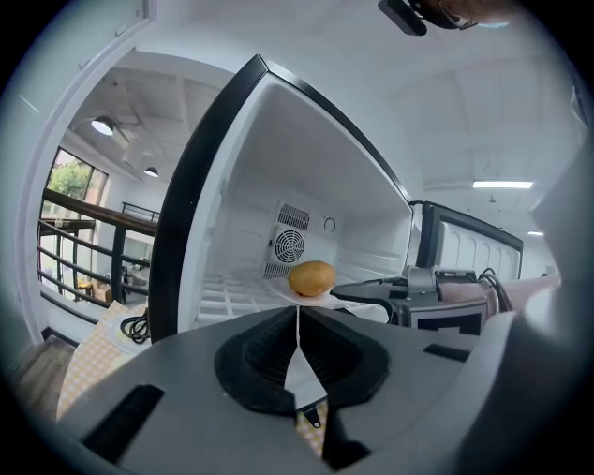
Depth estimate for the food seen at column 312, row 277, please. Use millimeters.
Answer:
225 mm
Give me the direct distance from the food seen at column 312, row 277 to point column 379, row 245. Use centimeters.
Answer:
21.9 cm
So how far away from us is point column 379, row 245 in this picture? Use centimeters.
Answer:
33.1 cm
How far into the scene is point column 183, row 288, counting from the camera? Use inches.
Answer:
3.0 in
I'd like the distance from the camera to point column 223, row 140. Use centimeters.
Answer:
8.0 cm
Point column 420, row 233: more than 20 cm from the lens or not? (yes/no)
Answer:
yes
